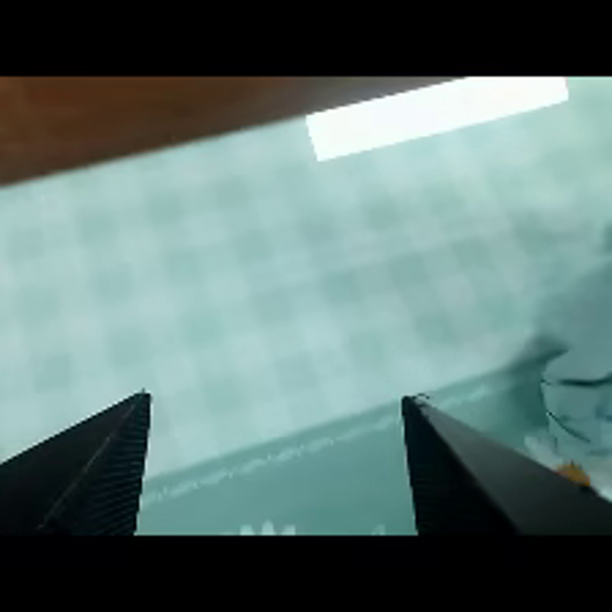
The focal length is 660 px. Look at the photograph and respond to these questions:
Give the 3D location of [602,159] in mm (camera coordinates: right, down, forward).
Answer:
(372, -184, 769)

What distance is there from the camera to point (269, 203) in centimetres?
72.5

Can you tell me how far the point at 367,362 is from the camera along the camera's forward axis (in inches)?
26.09

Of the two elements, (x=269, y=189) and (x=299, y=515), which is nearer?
(x=299, y=515)

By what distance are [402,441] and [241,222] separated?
0.29m

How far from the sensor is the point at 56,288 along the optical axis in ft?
2.22

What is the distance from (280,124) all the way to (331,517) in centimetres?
44.2

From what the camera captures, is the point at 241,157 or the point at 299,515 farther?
the point at 241,157

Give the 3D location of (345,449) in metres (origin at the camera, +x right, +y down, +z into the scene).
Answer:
(0.058, 0.128, 0.630)

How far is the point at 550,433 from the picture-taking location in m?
0.65

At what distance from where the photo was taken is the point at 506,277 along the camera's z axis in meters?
0.70

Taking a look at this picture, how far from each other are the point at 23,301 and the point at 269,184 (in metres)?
0.29

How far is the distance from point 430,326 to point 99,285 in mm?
345

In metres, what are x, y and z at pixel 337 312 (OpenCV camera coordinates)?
(0.055, -0.004, 0.681)

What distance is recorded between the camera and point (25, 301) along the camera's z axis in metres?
0.67

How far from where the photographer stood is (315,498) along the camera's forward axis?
0.61 metres

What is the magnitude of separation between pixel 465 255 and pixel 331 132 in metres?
0.21

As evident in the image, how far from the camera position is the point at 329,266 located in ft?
2.30

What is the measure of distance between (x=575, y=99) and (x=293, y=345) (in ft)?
1.55

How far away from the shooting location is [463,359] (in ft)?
2.19
